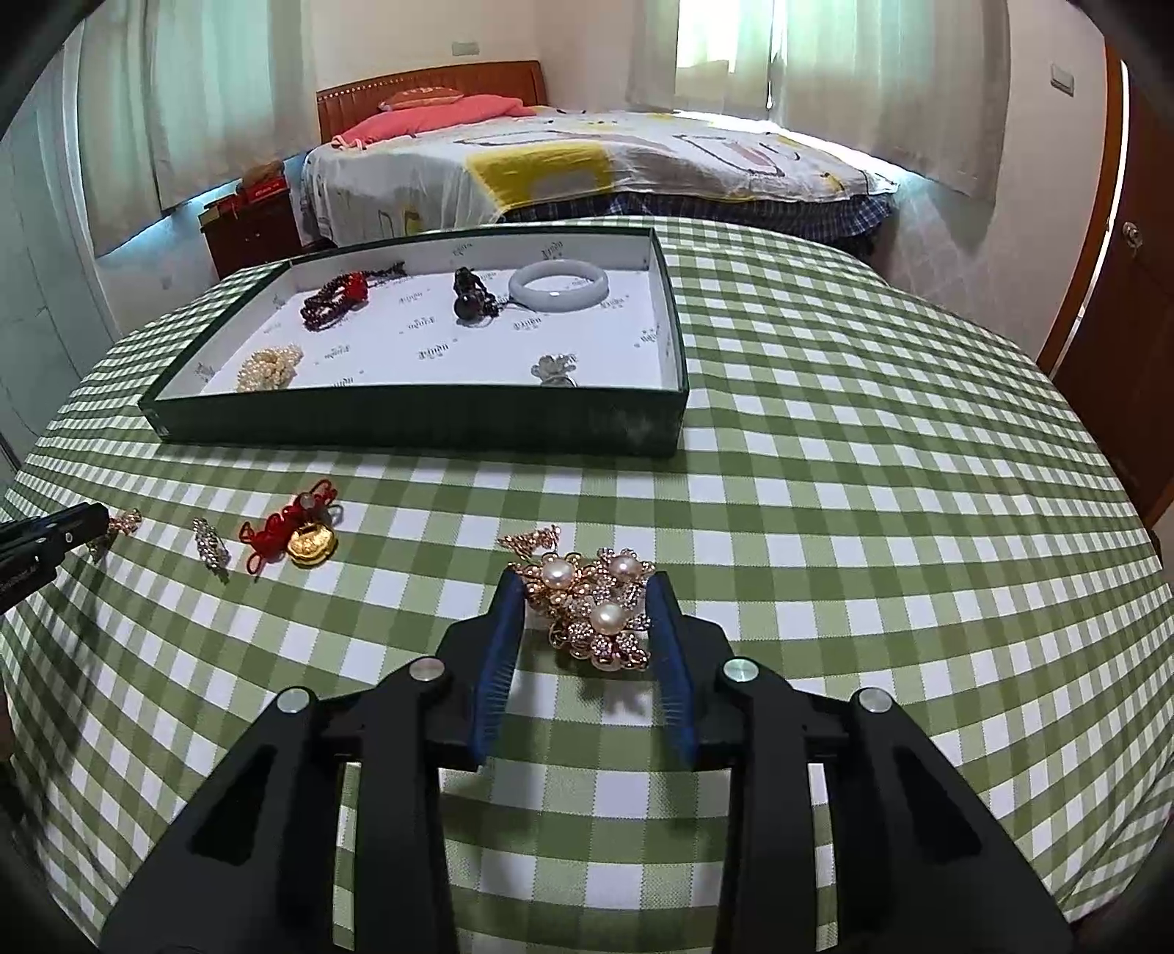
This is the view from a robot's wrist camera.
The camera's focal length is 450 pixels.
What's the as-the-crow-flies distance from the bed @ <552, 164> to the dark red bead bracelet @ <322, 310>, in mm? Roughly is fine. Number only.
403
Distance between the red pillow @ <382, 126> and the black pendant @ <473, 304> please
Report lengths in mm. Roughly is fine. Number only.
2015
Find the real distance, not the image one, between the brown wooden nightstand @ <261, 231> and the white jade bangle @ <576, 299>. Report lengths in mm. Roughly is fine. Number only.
2126
